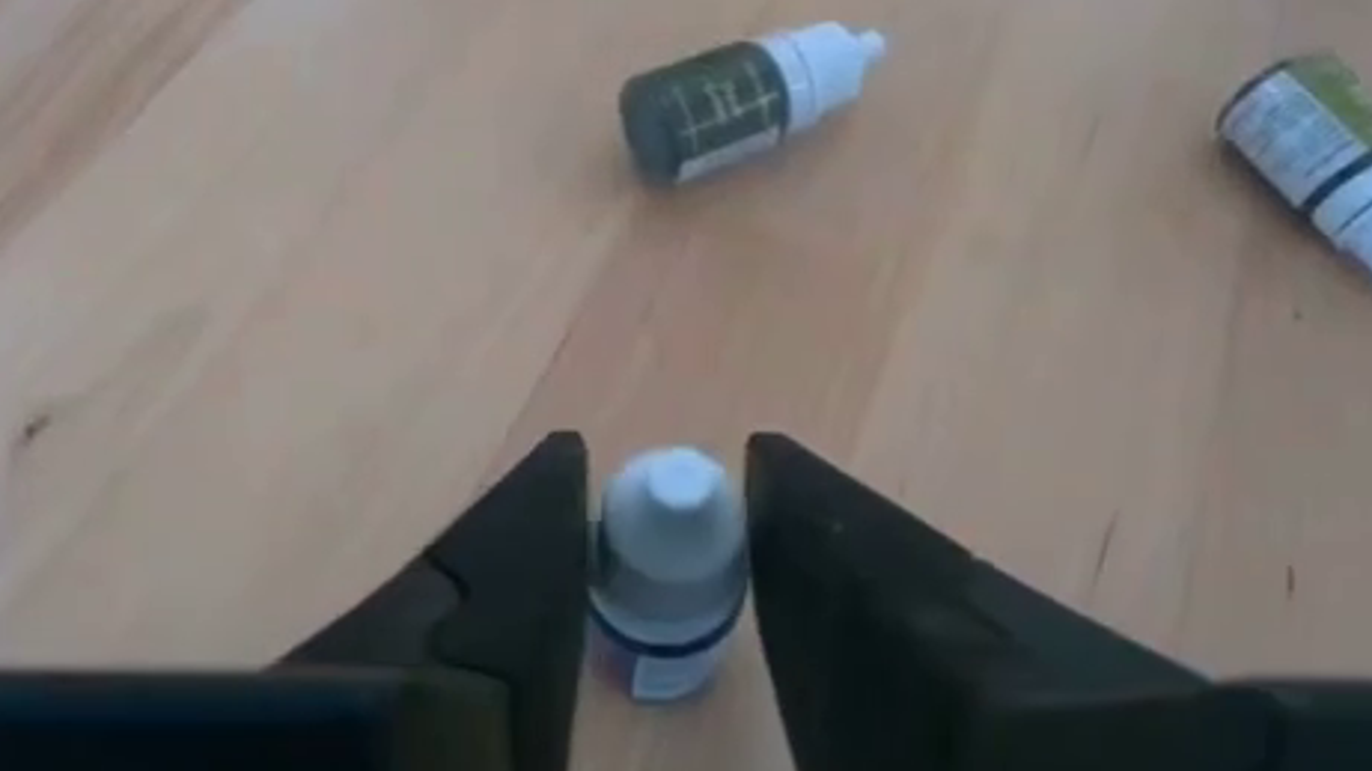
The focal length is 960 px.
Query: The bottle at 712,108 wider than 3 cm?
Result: No
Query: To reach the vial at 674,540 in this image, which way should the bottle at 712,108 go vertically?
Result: Down
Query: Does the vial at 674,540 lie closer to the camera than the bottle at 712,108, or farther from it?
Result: Closer
